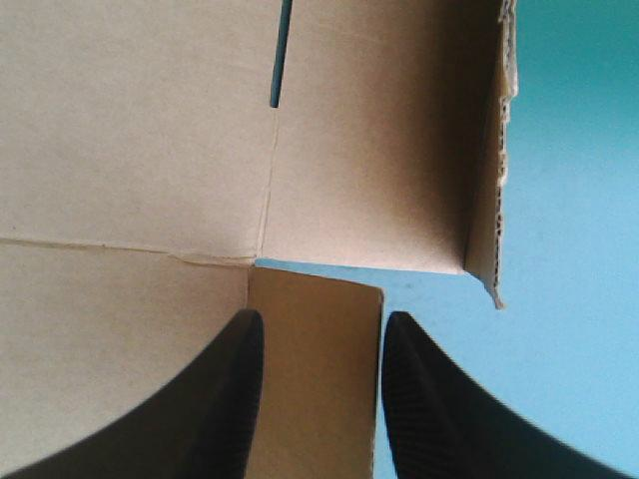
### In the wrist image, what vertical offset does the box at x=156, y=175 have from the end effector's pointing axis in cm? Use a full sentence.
In the eye-in-hand camera, the up/down gap between the gripper's aim and the box at x=156, y=175 is 2.4 cm up.

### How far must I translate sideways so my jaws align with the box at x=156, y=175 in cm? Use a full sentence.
Seen from the wrist camera, the box at x=156, y=175 is offset from the fingertips by 6.0 cm left.

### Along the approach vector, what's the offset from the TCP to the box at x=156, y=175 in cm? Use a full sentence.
The approach-axis offset between the TCP and the box at x=156, y=175 is 6.9 cm.

